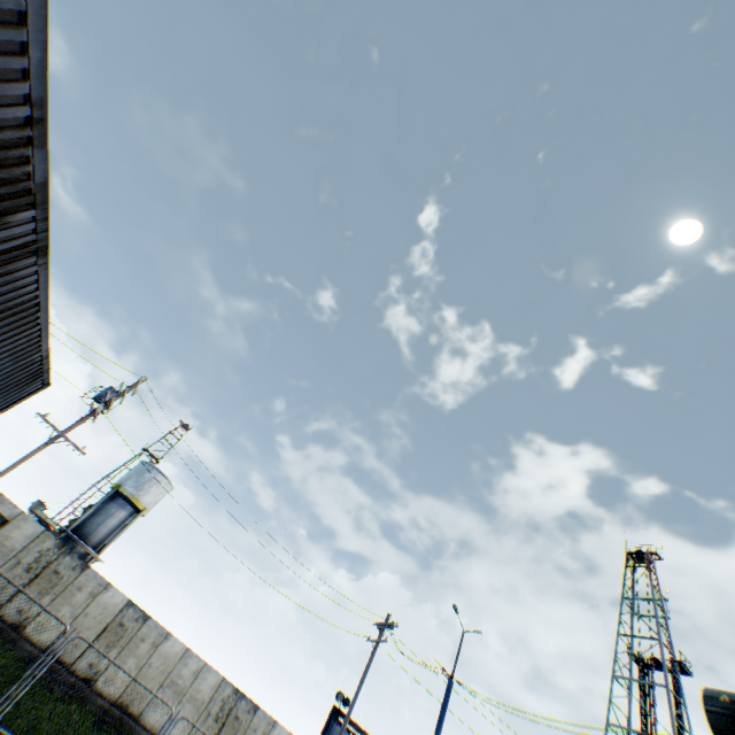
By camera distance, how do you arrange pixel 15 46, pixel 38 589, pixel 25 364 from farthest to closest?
pixel 38 589, pixel 25 364, pixel 15 46

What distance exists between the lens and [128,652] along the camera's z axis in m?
16.5

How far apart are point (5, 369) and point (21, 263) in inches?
162

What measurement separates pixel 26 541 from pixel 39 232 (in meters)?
16.8

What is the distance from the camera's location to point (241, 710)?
18.2 m

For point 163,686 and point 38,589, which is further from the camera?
point 163,686

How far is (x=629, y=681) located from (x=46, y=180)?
183 feet

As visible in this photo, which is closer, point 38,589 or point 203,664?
point 38,589

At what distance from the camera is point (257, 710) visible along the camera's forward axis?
18594 mm

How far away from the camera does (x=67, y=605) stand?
15.9 metres

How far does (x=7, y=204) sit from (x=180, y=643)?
20454 millimetres

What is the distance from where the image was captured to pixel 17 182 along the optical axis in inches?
196

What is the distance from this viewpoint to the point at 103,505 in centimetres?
3228

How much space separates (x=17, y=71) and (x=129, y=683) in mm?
22072

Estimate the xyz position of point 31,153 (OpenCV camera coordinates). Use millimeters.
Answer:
(-4374, -2789, 4785)

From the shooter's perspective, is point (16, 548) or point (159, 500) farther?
point (159, 500)

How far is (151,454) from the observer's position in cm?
7706

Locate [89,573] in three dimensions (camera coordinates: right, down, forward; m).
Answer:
(-12.67, 9.38, 16.72)

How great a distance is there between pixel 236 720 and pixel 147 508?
21.6 meters

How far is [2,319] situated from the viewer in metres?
7.18

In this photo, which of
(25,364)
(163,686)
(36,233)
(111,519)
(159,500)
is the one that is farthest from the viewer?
(159,500)

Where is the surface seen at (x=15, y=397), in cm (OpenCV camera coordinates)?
(-1001, 87, 1045)

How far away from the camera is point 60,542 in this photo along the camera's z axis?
54.2 ft
